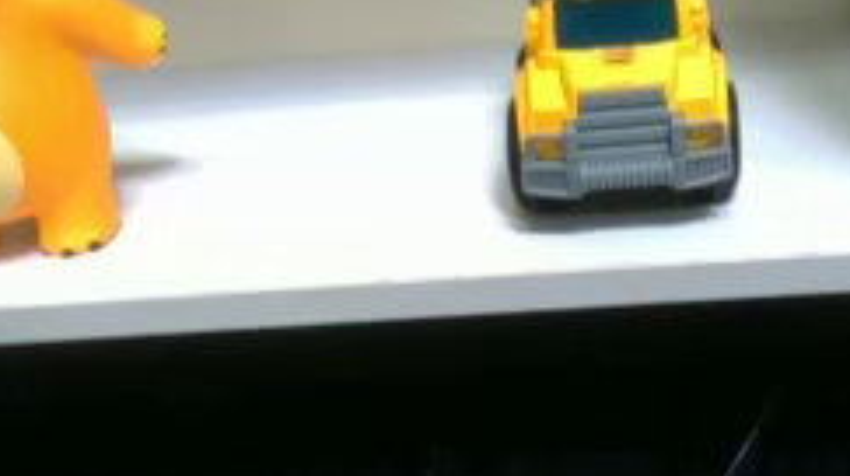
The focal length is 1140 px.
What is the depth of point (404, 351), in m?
0.466
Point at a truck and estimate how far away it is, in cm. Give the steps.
Location: (620, 106)
Edge pixels: (517, 55), (720, 46)
Size in the image = sqrt((720 - 517)**2 + (55 - 46)**2) = 203 px
True size ~ 5.4 cm
Depth = focal length * true size / size in the image = 1140 * 5.4 / 203 = 30.3 cm
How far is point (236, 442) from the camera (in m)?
0.419
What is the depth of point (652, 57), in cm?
29.0
